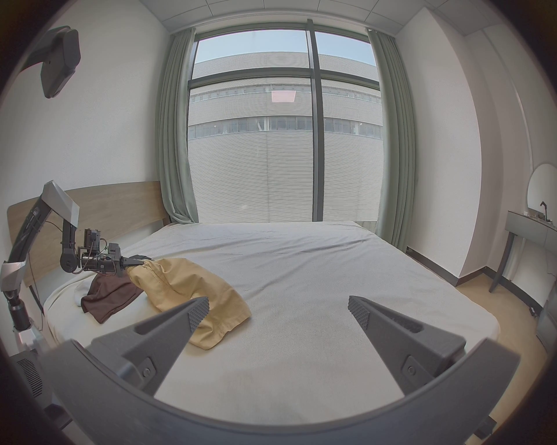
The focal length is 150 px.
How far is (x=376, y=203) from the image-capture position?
57.95 inches

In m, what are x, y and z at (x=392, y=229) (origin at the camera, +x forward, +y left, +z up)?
(1.369, -1.223, -0.068)

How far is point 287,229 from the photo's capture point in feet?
4.149

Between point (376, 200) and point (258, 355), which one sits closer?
point (258, 355)

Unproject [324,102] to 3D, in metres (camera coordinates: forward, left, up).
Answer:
(1.238, -0.472, 1.216)

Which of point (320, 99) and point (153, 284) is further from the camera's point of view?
point (320, 99)

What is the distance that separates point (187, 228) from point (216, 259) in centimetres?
77.0

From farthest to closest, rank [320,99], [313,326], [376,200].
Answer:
[376,200]
[320,99]
[313,326]

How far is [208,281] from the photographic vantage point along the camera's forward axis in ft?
1.404

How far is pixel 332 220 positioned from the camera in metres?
1.504

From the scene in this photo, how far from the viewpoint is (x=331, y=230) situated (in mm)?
1192

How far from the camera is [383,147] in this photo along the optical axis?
1.257 meters

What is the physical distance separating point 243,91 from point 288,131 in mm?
670

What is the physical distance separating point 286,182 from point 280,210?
0.292 m

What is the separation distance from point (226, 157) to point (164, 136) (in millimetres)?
684

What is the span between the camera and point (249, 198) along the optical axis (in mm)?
1553

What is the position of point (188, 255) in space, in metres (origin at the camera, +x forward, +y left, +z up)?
(0.780, 0.516, -0.189)

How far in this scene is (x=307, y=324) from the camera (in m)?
0.376

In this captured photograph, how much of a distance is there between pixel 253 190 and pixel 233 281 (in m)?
1.120

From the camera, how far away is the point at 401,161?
47.41 inches

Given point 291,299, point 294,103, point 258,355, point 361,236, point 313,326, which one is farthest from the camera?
point 294,103

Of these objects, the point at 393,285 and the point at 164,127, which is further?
the point at 164,127

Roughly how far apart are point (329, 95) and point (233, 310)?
6.242 feet
